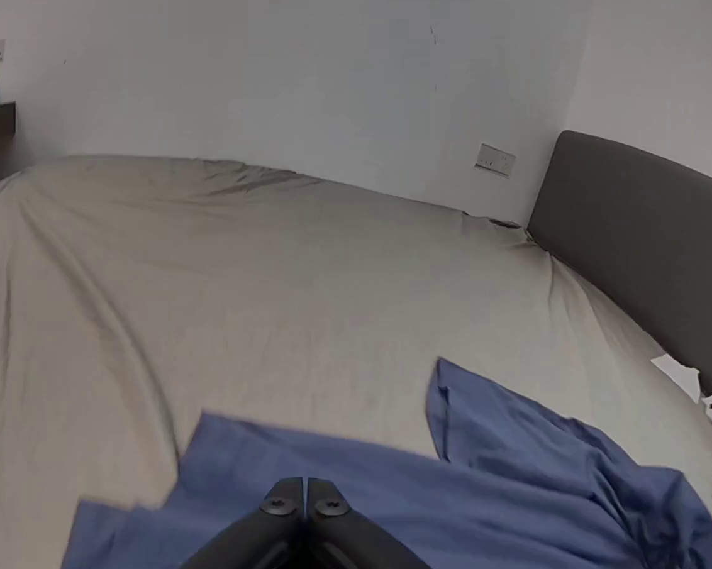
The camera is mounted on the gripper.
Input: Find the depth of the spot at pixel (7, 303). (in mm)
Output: about 307 millimetres
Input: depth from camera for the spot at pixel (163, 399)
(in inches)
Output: about 11.0 inches
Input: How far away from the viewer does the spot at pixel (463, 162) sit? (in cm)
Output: about 137.7 centimetres
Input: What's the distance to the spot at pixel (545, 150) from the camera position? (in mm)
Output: about 1388 millimetres
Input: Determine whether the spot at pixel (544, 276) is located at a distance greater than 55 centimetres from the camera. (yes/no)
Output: yes
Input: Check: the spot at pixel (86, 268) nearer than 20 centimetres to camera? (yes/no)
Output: no
